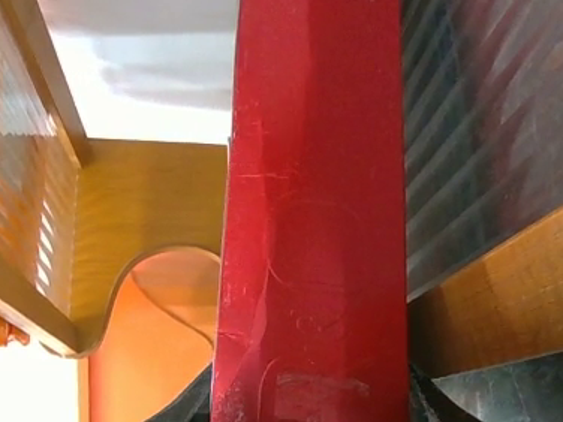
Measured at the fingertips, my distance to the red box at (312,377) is 4.1 centimetres.
